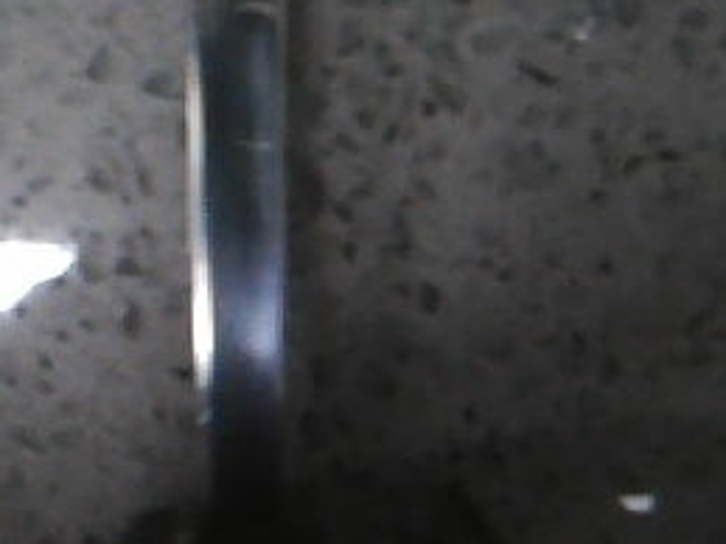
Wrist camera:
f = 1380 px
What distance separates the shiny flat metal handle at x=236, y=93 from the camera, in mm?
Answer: 116 millimetres
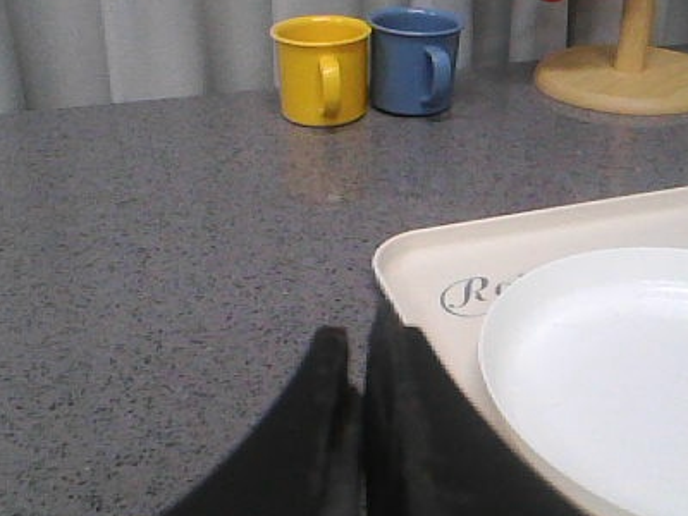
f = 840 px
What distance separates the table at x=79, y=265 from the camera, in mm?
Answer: 466 millimetres
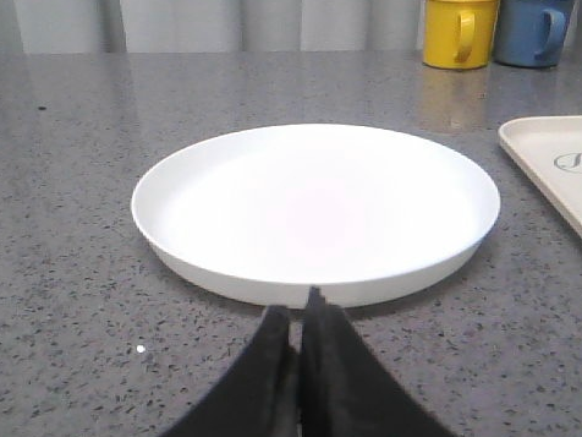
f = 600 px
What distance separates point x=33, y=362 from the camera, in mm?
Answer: 221 millimetres
